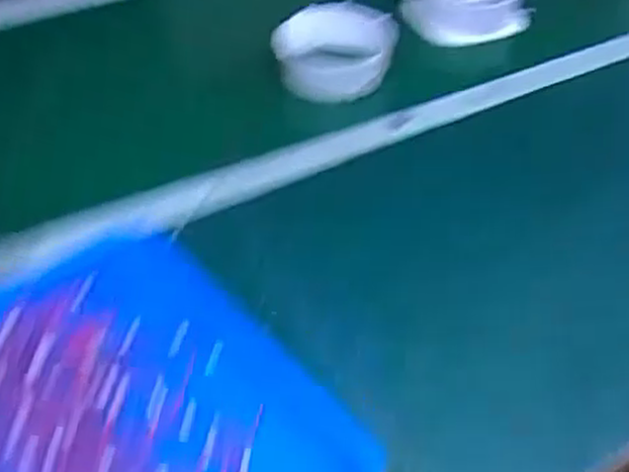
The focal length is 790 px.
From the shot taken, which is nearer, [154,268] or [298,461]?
[298,461]

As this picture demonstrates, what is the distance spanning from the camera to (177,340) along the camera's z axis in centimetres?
65.8

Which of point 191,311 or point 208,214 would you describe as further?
point 208,214

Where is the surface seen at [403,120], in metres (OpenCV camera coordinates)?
(0.100, -0.128, 0.872)

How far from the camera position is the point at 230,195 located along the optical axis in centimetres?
78.5

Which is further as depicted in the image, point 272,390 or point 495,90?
point 495,90

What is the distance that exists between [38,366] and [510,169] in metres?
0.519

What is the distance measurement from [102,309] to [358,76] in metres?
0.409

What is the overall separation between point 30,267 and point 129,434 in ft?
0.566

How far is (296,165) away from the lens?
2.710ft

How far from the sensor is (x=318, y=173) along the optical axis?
82.1 centimetres

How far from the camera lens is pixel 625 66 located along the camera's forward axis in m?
0.954

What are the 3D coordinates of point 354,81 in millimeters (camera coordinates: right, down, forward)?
(46, -178, 905)

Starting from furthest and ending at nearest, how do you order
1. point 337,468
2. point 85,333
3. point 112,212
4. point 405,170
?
point 405,170 > point 112,212 > point 85,333 > point 337,468

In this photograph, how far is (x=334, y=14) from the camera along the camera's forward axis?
93.3 cm

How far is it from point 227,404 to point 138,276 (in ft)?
0.490

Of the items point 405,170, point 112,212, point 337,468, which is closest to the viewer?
point 337,468

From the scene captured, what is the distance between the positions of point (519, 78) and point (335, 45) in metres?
0.224

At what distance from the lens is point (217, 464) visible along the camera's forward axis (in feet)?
1.891

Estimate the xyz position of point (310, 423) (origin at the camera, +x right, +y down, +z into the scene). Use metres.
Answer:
(-0.002, 0.137, 0.590)

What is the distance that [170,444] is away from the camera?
58.7 centimetres

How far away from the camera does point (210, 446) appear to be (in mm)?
583

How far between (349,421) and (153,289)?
0.205 metres
